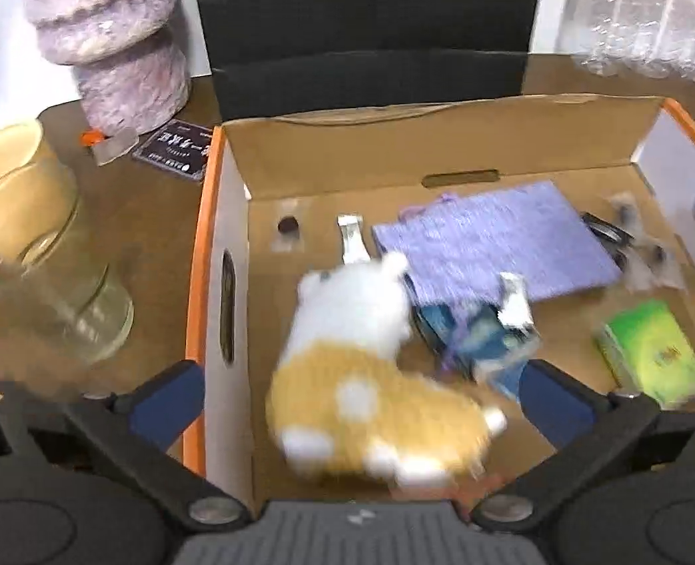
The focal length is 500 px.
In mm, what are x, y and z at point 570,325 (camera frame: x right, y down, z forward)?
(134, 27, 278)

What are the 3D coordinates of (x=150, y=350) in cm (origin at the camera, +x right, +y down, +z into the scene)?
(-12.2, 4.4, 29.1)

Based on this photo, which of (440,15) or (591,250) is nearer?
(591,250)

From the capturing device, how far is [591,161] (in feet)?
1.14

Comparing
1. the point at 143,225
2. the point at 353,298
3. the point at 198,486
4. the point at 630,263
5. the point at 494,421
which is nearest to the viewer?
the point at 198,486

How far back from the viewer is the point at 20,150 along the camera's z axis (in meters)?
0.32

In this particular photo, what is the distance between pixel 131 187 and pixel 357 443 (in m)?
0.29

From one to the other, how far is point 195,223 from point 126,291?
7.5 cm

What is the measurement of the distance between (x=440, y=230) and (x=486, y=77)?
0.16 meters

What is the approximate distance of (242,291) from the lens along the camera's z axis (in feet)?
0.97

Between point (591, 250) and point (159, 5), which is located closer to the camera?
point (591, 250)

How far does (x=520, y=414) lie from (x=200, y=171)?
289mm

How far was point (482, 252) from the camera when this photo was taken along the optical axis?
294 mm

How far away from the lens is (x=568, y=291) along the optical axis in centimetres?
29.0

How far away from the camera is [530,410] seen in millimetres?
131

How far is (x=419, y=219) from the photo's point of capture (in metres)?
0.31

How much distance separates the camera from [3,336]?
11.82 inches

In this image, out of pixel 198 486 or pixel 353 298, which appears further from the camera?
pixel 353 298

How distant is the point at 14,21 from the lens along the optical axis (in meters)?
0.39

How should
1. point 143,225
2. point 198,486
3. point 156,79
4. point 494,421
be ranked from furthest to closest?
point 156,79 > point 143,225 > point 494,421 > point 198,486

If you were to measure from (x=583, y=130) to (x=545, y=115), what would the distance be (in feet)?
0.12

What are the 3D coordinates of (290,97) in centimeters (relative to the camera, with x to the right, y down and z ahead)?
(-4.6, -14.7, 37.8)

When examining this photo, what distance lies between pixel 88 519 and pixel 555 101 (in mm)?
339
